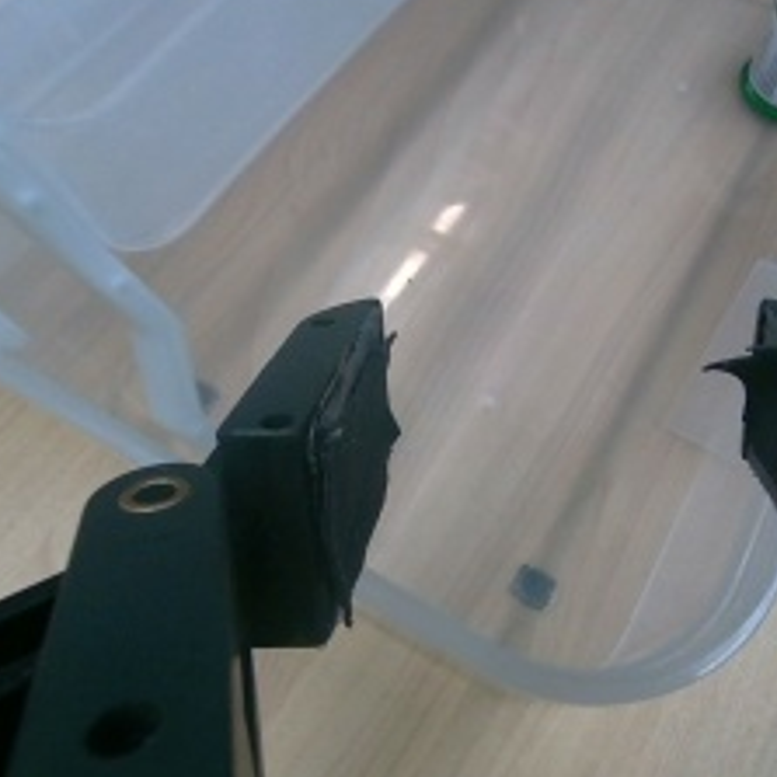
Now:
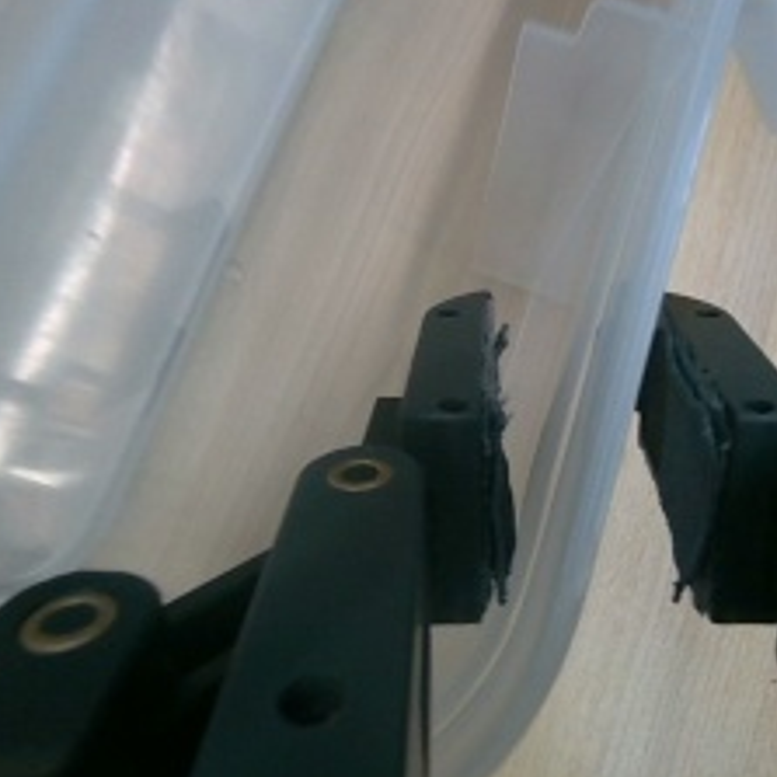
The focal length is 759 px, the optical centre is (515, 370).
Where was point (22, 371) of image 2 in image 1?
hidden
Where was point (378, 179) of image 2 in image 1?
[600, 351]
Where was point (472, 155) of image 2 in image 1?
[670, 344]
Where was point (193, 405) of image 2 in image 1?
[447, 488]
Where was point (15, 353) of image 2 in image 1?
hidden
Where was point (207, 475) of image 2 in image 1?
[449, 541]
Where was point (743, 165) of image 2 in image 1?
out of view
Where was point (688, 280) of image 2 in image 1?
out of view
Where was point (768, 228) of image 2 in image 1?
out of view
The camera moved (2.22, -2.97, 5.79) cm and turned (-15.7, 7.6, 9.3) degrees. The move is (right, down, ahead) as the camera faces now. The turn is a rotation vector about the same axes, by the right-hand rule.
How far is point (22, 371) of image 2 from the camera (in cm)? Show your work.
Same point in image 1: hidden, so can't triangulate
Depth by eye ~ 16.7 cm
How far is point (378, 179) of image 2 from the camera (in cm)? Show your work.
Same point in image 1: (600, 351)
Lens distortion: small
Corrected for the turn = (600, 351) rotated by (15.7, -7.6, -9.3) degrees = (479, 131)
Shift in x = 479 - 378 = 101 px
Pixels from centre = 479 - 515 = -36 px
Depth = (focal length * move right - pixels from centre * move ahead) / shift = (759 * 2.22 - (-36) * 5.79) / 101 = (1684.98 - (-208.44)) / 101 = 1893.42 / 101 = 18.7 cm
